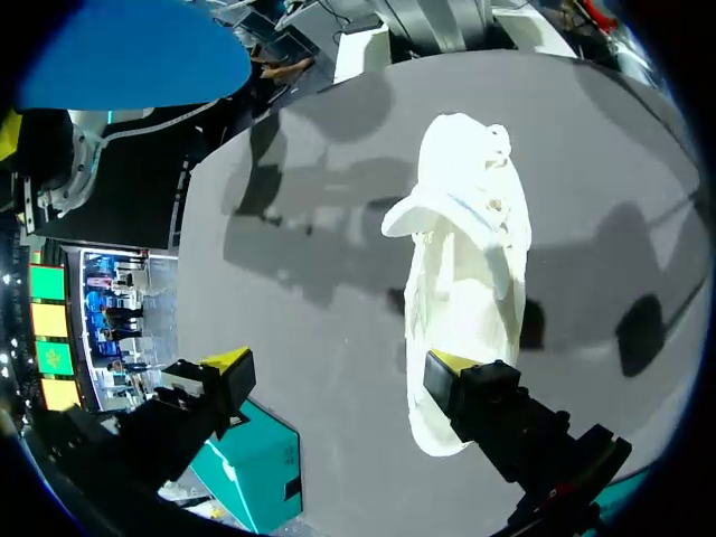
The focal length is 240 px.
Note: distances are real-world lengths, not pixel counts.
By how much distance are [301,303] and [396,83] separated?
13.89 inches

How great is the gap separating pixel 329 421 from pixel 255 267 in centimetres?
28.0

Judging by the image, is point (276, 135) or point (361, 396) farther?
point (276, 135)

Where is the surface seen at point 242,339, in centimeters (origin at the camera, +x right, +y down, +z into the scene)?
(-20.9, 13.9, 41.1)

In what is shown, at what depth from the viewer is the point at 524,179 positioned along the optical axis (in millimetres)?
182

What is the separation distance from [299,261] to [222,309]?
0.261 m

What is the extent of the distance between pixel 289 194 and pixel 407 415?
1.171 ft

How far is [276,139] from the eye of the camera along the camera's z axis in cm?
39.1

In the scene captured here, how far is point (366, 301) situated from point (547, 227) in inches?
8.57

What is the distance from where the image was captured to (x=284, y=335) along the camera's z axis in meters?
0.345

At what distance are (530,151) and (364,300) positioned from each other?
26.0 cm

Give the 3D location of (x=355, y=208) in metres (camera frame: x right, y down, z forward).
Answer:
(0.006, -0.074, 0.289)

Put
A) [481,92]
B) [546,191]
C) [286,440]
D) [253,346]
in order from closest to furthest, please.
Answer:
[546,191]
[481,92]
[286,440]
[253,346]

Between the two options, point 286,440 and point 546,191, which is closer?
point 546,191

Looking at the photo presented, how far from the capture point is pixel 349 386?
0.914 ft

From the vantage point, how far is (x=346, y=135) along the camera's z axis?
0.994 feet

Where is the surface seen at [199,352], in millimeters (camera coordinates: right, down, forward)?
(-425, 241, 540)

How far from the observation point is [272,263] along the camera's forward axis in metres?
0.368

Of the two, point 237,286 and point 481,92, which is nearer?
point 481,92

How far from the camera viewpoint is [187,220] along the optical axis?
63.6 centimetres

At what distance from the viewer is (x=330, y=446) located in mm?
289

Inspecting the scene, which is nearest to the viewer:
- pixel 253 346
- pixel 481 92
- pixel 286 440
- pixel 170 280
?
pixel 481 92

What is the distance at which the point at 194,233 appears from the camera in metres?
0.584
